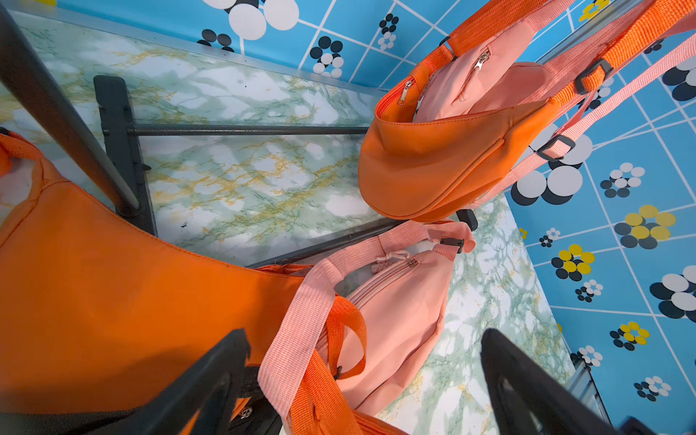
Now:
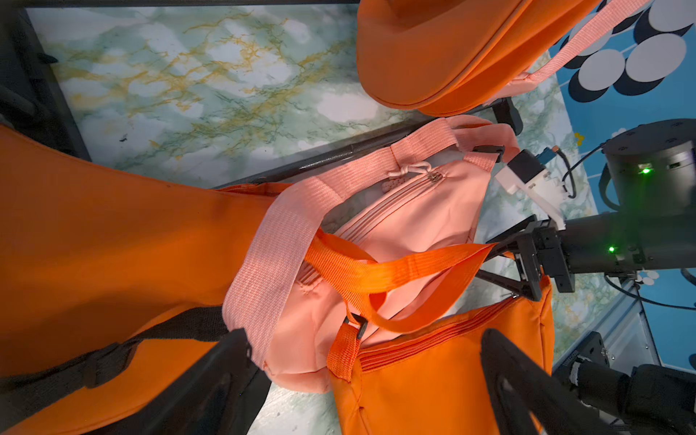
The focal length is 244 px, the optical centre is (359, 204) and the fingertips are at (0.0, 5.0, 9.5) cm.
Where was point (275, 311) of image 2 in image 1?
[301, 369]
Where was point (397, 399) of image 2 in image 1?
out of view
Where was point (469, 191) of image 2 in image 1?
[438, 276]
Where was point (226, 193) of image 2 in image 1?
[261, 272]
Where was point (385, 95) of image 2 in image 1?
[380, 207]
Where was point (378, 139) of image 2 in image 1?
[370, 230]
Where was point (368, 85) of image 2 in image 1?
[366, 195]
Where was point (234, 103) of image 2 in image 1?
[266, 201]
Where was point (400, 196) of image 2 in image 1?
[385, 277]
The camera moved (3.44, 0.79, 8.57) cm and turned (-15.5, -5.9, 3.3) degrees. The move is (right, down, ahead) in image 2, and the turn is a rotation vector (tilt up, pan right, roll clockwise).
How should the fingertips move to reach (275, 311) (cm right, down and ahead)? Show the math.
Same point in image 1: (301, 369)
Lens distortion: small
Corrected for the turn = (301, 369) rotated by (15.5, 5.9, -3.3) degrees = (339, 286)
Shift in x = 339 - 275 = 64 px
Pixels from centre = 339 - 359 = -20 px
Depth = (focal length * move right - pixels from centre * move ahead) / shift = (244 * 3.44 - (-20) * 8.57) / 64 = (839.36 - (-171.4)) / 64 = 1010.76 / 64 = 15.8 cm
Right of the camera: about -5.5 cm
Down from the camera: about 6.5 cm
Offset = (right, down, depth) - fingertips = (-5.5, 6.5, 15.8) - (0.0, 5.0, 9.5) = (-5.5, 1.5, 6.3) cm
Between the fingers? no
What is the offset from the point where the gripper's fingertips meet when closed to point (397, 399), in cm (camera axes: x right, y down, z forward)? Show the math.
Same point in image 1: out of view, so can't triangulate
Depth by eye: about 26.7 cm
Right of the camera: about 4.2 cm
Down from the camera: about 20.0 cm
Offset = (right, down, depth) - fingertips = (4.2, 20.0, 26.7) - (0.0, 5.0, 9.5) = (4.2, 15.0, 17.2) cm
Between the fingers? no
